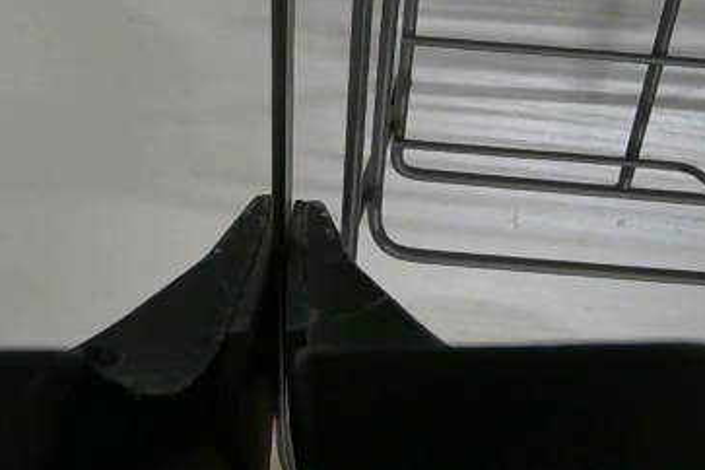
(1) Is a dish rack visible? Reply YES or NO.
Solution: YES
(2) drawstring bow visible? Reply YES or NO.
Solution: NO
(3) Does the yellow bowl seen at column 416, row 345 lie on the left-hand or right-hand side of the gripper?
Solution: yellow bowl not visible
